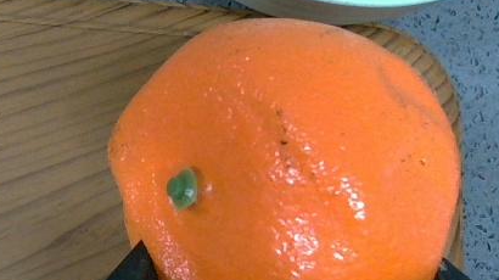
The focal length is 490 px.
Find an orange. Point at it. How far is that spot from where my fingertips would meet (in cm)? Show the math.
Where the fingertips would meet: at (284, 257), depth ≈ 10.2 cm
Orange: at (304, 146), depth ≈ 8.0 cm
Forward = object depth − fingertip depth = 8.0 − 10.2 = -2.2 cm
Right of the fingertips ≈ 0.1 cm
Down from the fingertips ≈ -2.2 cm
Straight-line distance = √(forward² + right² + down²) = √((-2.2)² + 0.1² + (-2.2)²) = 3.1 cm
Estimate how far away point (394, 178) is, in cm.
8.1
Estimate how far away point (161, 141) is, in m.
0.090
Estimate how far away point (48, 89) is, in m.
0.141
